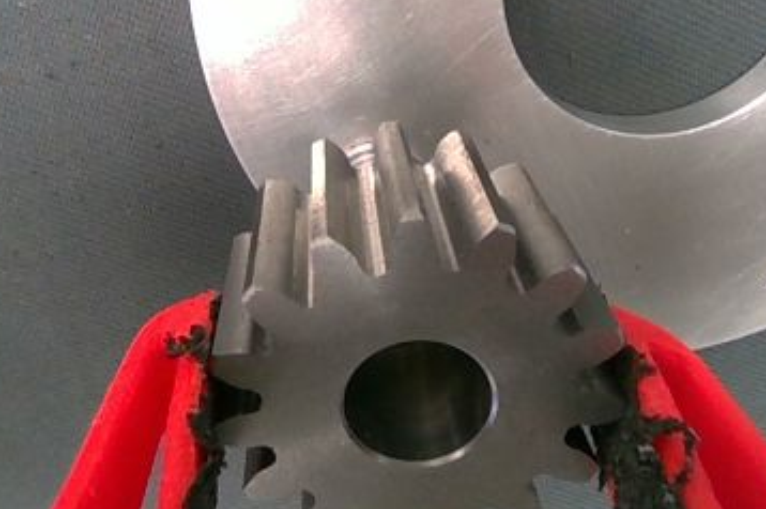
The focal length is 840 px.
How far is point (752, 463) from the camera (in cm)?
7.0
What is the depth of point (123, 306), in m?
0.144
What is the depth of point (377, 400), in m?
0.088
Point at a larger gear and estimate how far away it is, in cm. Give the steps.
Position in the image: (418, 324)
Opposite edges: (217, 338), (621, 338)
Apparent size = 621 − 217 = 404 px
Actual size ≈ 3.9 cm
Distance from the camera = focal length × actual size / apparent size = 840 × 3.9 / 404 = 8.1 cm
